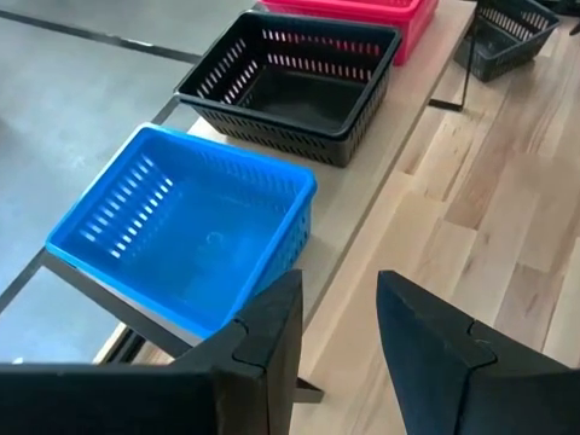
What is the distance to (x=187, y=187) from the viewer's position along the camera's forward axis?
1.076 ft

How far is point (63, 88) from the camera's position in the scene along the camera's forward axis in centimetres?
175.3

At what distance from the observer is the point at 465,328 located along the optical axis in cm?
6.9

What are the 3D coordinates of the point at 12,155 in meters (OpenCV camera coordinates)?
(-1.098, -0.247, 1.603)

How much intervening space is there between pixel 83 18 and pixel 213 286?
230.6 cm

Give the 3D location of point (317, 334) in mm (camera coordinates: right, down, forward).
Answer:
(28, 120, 401)

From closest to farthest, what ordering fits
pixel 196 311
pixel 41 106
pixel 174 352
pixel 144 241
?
1. pixel 174 352
2. pixel 196 311
3. pixel 144 241
4. pixel 41 106

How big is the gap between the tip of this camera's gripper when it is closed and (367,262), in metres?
0.326

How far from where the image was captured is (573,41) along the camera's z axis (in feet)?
1.662

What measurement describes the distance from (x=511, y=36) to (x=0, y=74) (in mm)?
2247

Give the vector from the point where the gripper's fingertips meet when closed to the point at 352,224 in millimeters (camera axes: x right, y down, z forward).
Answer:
(30, -15, 177)

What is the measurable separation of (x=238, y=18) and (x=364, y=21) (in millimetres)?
111

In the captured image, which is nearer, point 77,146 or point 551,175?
point 551,175

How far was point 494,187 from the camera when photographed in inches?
16.90

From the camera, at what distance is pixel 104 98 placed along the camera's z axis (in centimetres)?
163.9

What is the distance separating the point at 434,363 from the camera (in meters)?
0.068

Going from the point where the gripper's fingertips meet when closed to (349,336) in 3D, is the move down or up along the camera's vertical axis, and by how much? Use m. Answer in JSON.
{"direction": "down", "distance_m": 0.100}

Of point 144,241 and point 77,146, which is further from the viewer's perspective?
point 77,146

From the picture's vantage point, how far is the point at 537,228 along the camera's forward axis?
39.3 cm

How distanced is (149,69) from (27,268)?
2.988ft

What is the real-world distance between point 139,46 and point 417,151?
5.563 feet

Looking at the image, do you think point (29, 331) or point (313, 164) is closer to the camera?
point (313, 164)

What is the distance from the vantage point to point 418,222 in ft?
1.421

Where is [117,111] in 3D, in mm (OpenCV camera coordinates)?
(-676, -416, 1576)

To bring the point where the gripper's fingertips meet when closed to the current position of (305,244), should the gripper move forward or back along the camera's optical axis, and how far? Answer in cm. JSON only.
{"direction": "forward", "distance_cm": 17.4}

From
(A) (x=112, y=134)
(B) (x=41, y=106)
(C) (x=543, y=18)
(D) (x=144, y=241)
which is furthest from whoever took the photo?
(B) (x=41, y=106)

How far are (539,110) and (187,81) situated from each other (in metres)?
0.416
